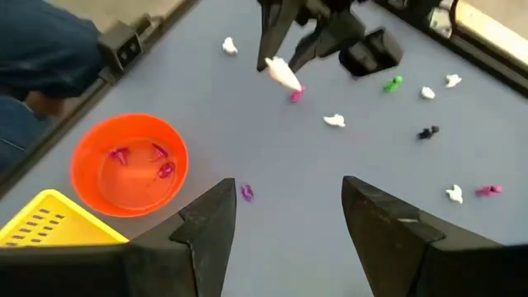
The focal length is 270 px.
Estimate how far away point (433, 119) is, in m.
0.489
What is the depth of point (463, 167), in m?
0.466
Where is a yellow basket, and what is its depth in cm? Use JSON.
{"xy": [52, 222], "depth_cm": 27.6}
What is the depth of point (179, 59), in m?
0.404
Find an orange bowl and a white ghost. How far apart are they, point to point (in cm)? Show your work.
Orange bowl: pixel (124, 186), depth ≈ 32.0 cm
White ghost: pixel (281, 73), depth ≈ 20.7 cm
Difference across the image ≈ 20.8 cm
Depth difference = 32.0 - 20.7 = 11.3 cm
Total distance = √(difference across the image² + depth difference²) = √(20.8² + 11.3²) = 23.7 cm
